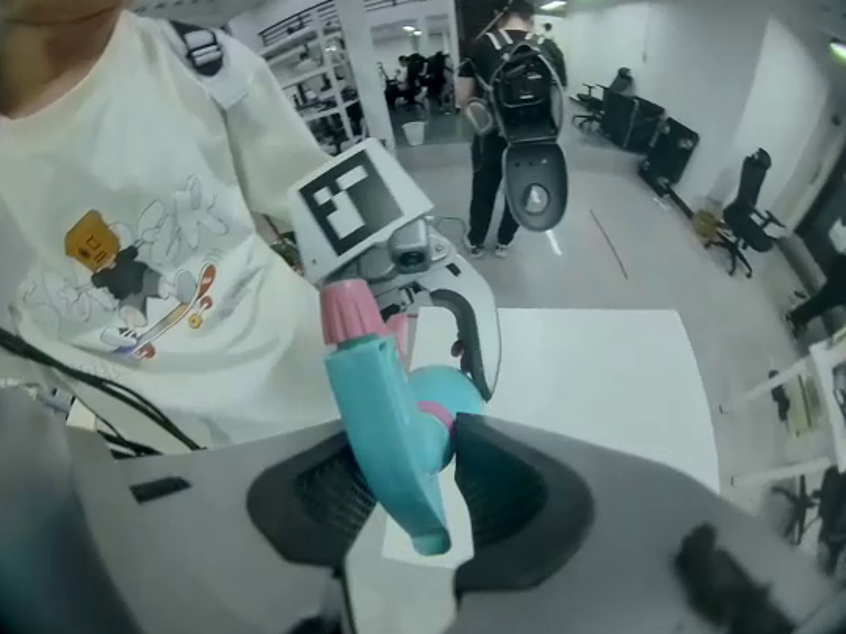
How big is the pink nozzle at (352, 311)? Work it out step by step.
Physical size ≈ 1.6 cm
Edge pixels: (346, 280), (357, 336)
Apparent size = sqrt((357 - 346)^2 + (336 - 280)^2) = 57 px
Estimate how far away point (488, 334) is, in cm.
17.2
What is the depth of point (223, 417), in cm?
18.0
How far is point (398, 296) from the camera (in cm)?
18.1
